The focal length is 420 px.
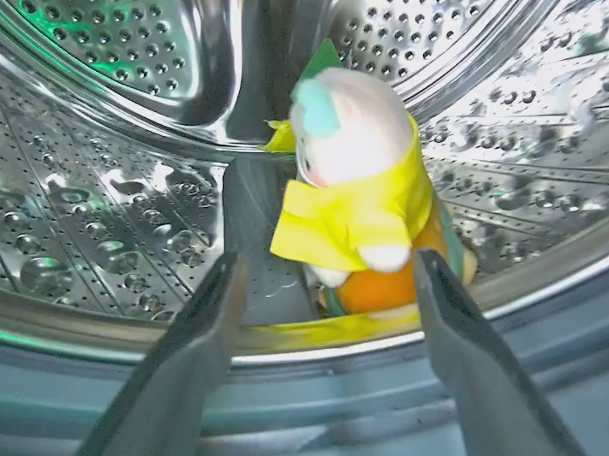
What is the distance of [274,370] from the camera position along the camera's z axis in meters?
0.142

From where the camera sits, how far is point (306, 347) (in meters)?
0.145

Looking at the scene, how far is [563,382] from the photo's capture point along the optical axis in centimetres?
12.6

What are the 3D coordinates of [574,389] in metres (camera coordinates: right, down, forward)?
(0.085, 0.051, 0.123)

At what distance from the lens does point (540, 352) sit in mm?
135

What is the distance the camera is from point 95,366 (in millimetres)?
127

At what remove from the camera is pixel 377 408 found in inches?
5.32

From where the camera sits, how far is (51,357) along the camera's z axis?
0.122 metres

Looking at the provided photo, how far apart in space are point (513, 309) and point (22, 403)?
6.10 inches

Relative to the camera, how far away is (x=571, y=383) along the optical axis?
0.125m

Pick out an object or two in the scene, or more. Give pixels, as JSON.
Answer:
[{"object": "steel drum", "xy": [52, 156]}, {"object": "pink-headed doll", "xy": [355, 191]}, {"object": "orange burger plush", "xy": [385, 288]}]

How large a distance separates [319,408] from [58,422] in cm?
7.3

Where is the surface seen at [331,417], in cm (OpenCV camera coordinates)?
(0.9, 6.2, 13.4)

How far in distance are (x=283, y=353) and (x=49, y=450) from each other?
0.228ft
